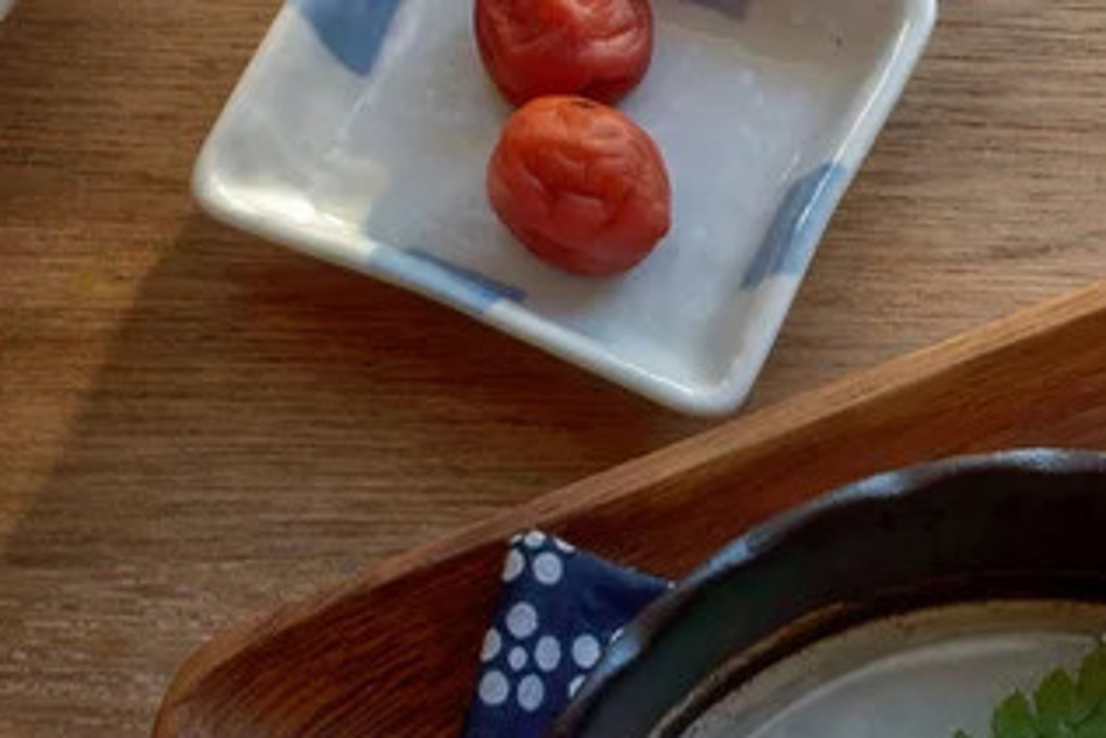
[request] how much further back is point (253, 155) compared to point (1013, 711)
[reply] 0.075 m
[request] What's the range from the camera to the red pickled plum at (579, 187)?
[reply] 0.562 m
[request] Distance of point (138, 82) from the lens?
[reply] 0.581 m
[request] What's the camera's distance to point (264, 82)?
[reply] 0.574 m
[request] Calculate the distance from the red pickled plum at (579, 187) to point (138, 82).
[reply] 0.070 m
